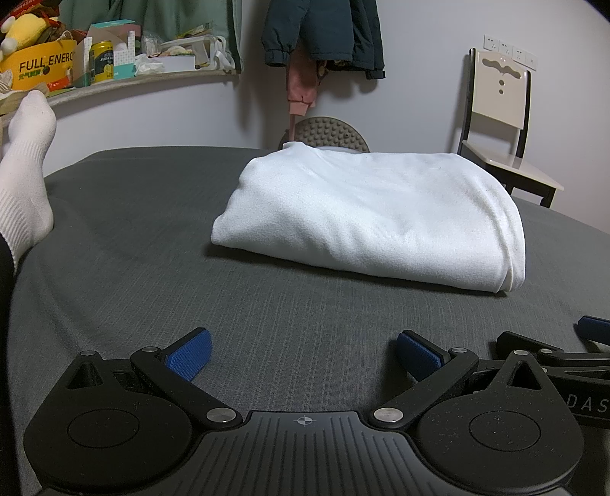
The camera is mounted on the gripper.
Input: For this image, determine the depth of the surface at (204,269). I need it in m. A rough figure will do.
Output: roughly 0.19 metres
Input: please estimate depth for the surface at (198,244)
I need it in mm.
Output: roughly 211 millimetres
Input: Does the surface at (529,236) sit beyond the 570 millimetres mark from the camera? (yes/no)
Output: no
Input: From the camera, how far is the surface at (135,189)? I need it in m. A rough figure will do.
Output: roughly 0.30 metres
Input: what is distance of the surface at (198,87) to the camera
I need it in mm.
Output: roughly 776 millimetres
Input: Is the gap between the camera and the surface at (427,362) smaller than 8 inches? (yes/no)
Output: yes
